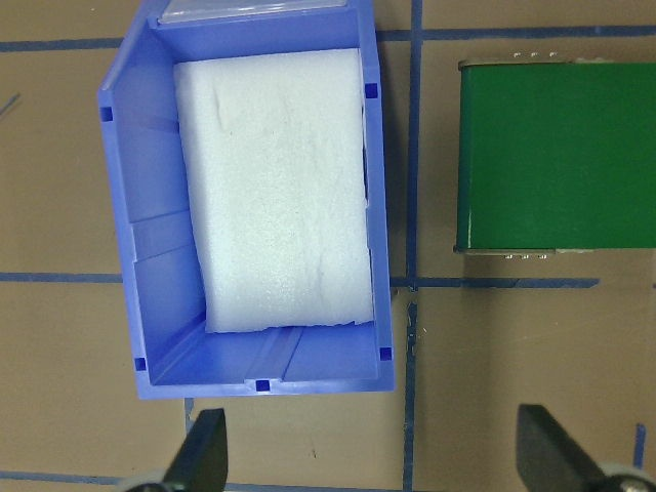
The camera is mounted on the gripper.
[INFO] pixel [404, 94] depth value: 456mm
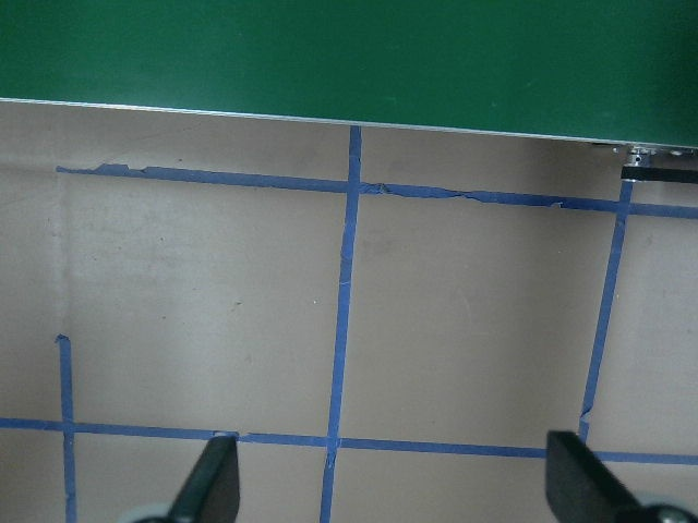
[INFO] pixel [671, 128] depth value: 355mm
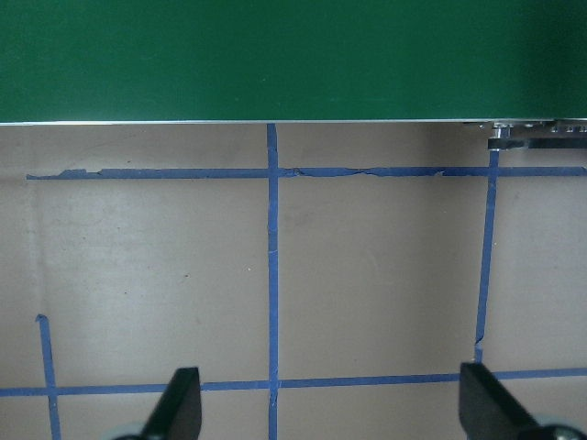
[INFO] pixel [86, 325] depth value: 461mm
